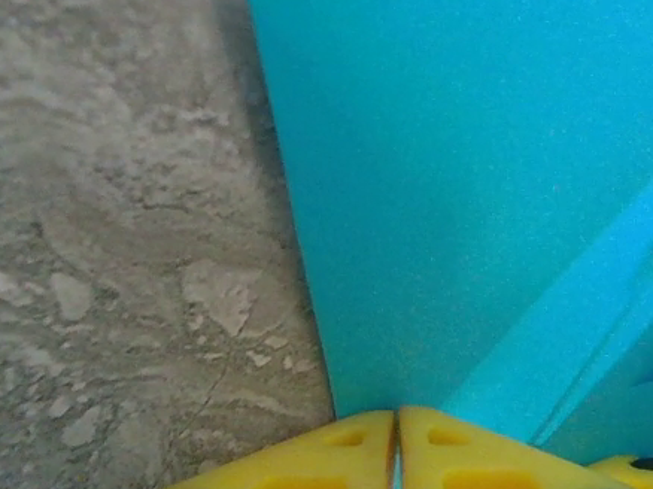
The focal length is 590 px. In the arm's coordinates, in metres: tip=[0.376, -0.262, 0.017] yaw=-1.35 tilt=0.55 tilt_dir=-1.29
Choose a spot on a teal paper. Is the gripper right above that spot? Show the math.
Teal paper: at (527, 85)
Spot straight below the gripper: (389, 437)
Error right in the picture ~ 0.021 m
Error up in the picture ~ 0.055 m
Picture right, in the arm's axes = (cos(yaw), sin(yaw)) = (cos(-1.35), sin(-1.35)) = (0.219, -0.976)
Picture up, in the arm's axes = (-sin(yaw), cos(yaw)) = (0.976, 0.219)
Move = error right * picture right + error up * picture up = 0.021 * (0.219, -0.976) + 0.055 * (0.976, 0.219) = (0.058, -0.008) m
Goal = tip + move = (0.376, -0.262) + (0.058, -0.008) = (0.434, -0.270) m
Length of the move = sqrt(0.058**2 + (-0.008)**2) = 0.059 m
Lined up (within 0.02 m)? 0.059 >= 0.02, so no
